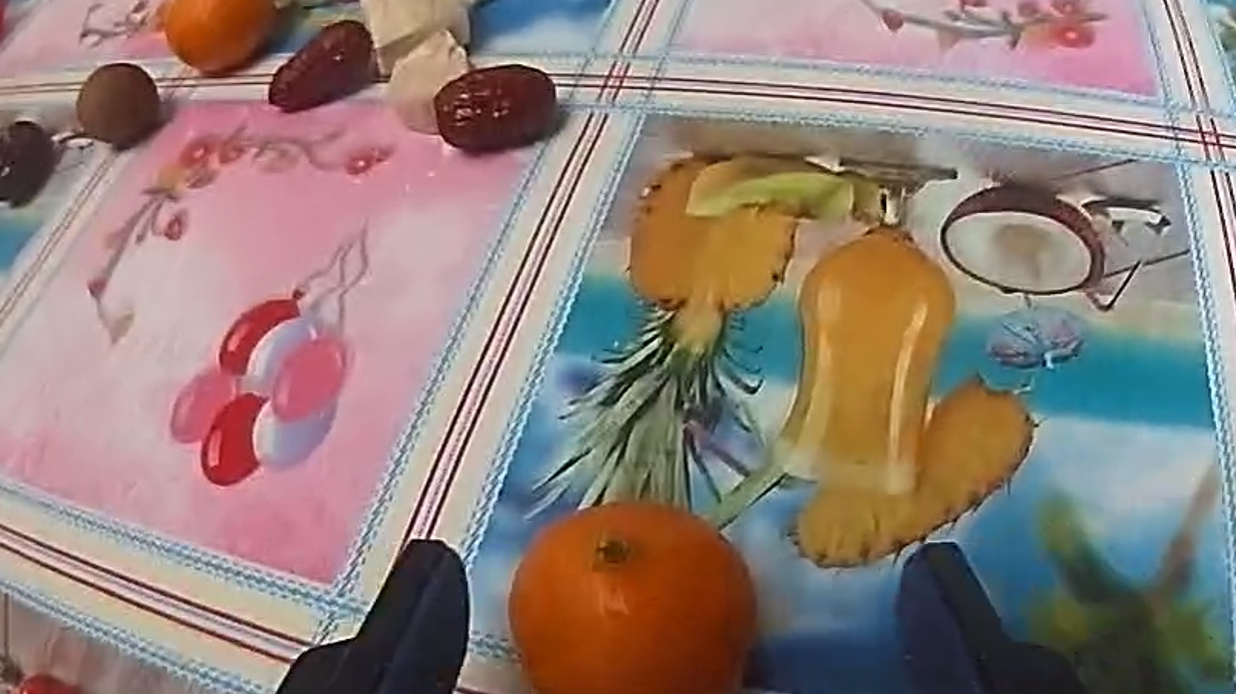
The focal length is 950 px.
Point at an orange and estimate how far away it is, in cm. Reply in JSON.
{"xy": [634, 616], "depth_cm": 11.0}
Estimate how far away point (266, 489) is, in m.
0.162
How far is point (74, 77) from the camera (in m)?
0.276
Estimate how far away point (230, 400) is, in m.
0.176
